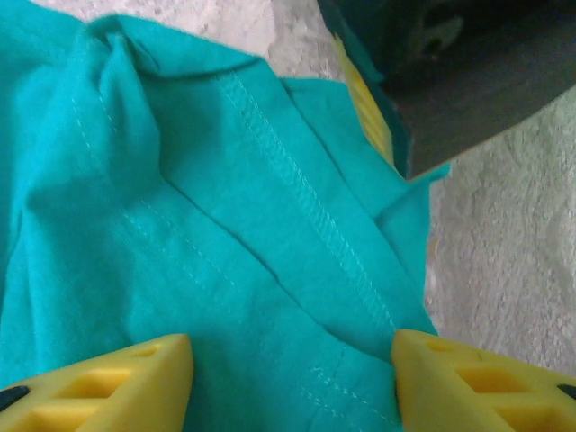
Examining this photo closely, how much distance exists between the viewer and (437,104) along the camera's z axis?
46 mm

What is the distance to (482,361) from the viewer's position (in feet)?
0.24

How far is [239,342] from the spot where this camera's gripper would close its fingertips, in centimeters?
1.6

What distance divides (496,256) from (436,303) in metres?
0.04

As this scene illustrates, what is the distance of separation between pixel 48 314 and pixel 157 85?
67mm

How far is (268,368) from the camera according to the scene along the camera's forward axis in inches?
3.86

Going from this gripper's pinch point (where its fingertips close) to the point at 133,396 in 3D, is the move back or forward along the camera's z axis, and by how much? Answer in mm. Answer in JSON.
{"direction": "back", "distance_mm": 31}

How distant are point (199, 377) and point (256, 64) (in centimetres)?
9.1

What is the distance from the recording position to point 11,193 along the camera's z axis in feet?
0.37

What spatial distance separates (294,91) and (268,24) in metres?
0.07

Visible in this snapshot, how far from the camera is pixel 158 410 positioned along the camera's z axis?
2.87 inches

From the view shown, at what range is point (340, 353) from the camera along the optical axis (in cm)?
9.8

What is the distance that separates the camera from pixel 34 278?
0.274 feet

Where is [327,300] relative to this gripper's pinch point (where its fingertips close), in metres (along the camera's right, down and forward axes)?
(0.010, -0.010, 0.011)

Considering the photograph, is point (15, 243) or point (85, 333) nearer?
point (85, 333)

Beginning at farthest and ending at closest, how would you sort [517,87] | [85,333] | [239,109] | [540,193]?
[540,193]
[239,109]
[85,333]
[517,87]

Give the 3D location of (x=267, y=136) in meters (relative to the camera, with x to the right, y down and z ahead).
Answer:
(-0.006, -0.024, 0.106)

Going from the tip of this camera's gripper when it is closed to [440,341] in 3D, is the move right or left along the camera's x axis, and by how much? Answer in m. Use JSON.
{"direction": "right", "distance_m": 0.035}

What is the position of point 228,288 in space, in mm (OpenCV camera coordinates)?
(-17, 21, 100)

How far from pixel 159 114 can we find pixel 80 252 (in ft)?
0.14

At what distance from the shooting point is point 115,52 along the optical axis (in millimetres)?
90

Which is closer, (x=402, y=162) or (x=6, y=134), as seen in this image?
(x=402, y=162)

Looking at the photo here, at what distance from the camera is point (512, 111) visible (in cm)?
6.1

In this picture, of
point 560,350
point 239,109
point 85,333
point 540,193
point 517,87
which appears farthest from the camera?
point 540,193

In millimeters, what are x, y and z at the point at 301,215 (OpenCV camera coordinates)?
(4, 0, 107)

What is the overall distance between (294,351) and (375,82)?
78 millimetres
